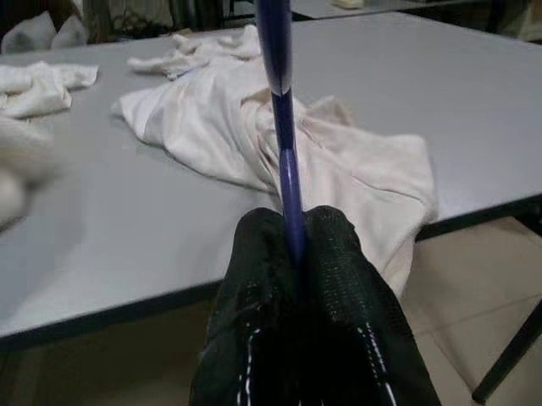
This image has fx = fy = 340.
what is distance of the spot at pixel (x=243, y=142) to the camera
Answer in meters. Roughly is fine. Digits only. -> 0.28
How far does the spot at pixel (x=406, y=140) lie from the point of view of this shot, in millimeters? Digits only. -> 286
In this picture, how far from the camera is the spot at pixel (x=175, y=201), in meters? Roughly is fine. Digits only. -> 0.26
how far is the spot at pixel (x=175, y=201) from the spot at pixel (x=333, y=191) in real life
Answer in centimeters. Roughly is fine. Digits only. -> 12
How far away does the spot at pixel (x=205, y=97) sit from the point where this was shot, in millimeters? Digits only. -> 351
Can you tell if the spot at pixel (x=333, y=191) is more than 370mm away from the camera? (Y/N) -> N
